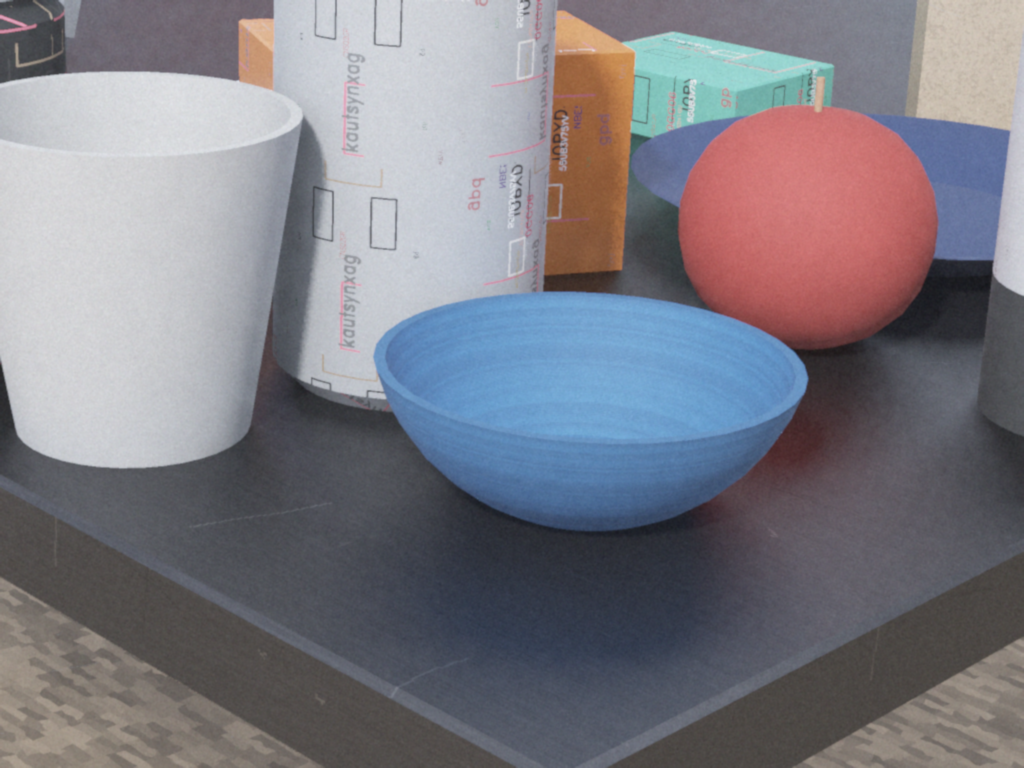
- Give the depth of the cup located at (x=138, y=260) relative to the camera. I need it in cm.
- It's 54.2 cm away.
- For the log: distance between the bowl located at (x=588, y=393) and the cup located at (x=138, y=260), in cm?
- roughly 13.2 cm
- Estimate the distance between the camera and the bowl located at (x=588, y=393). I need it in cm.
- About 60.1 cm from the camera.
- Compute the norm of the vector from point (x=112, y=331) to point (x=719, y=600). I need it in cm.
- About 16.6 cm.
- Point (x=579, y=519) — depth, in cm?
- Maybe 53.0 cm.
- Tell me how far into the scene point (x=452, y=510) sits, measured from the camera. I need it in cm.
- Roughly 55.4 cm from the viewpoint.
- Distance of point (x=719, y=600) from the lens, in cm?
- Depth: 51.3 cm.
- What distance separates point (x=619, y=465) from the camera, in cm?
- 51.0 cm or so.
